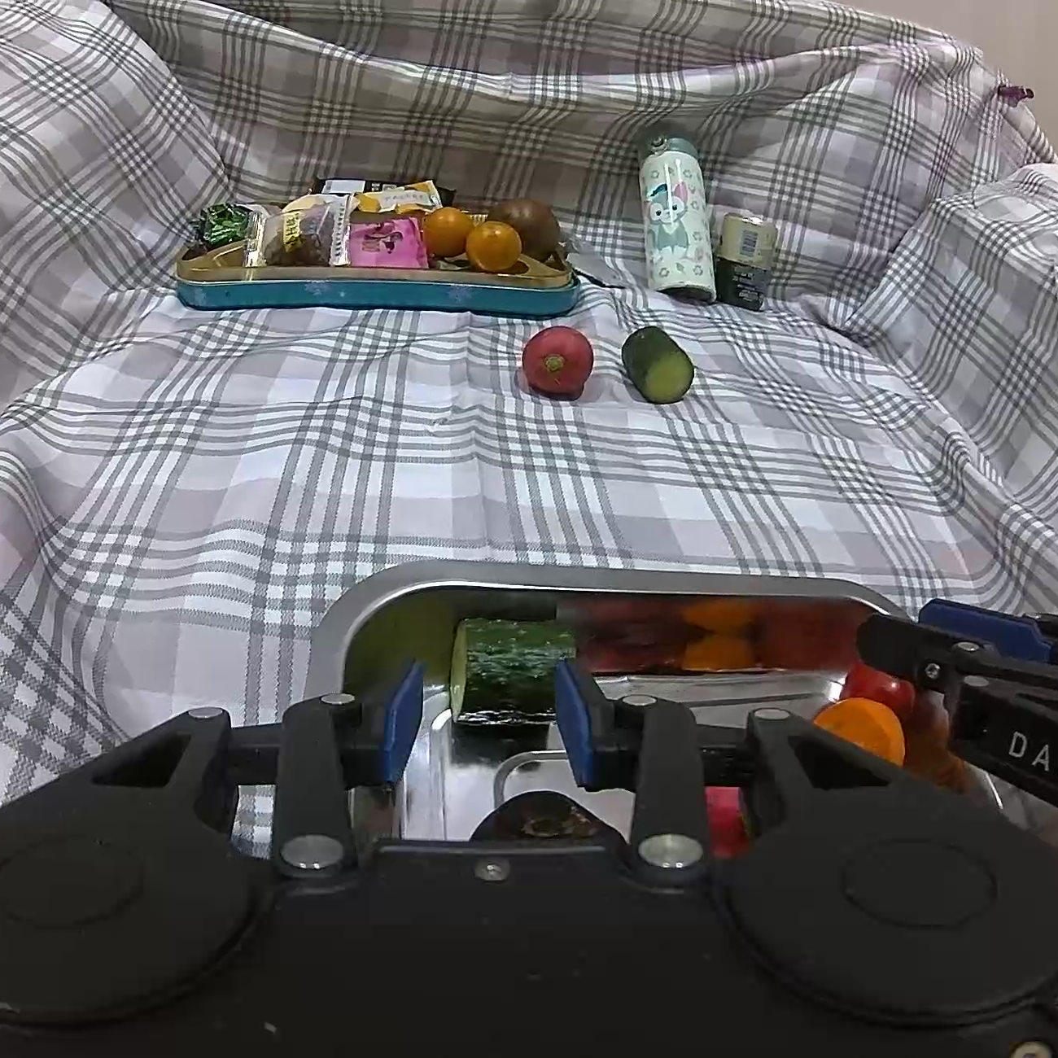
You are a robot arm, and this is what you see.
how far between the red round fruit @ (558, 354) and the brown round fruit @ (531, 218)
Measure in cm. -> It's about 18.6 centimeters.
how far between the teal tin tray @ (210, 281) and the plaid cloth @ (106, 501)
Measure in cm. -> It's about 22.1 centimeters.
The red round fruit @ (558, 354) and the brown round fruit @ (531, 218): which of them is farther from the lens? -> Farther: the brown round fruit
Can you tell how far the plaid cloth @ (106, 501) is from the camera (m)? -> That's 0.226 meters.
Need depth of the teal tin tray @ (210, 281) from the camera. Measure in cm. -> I'd estimate 37.0 centimeters.
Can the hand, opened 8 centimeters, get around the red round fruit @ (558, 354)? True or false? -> True
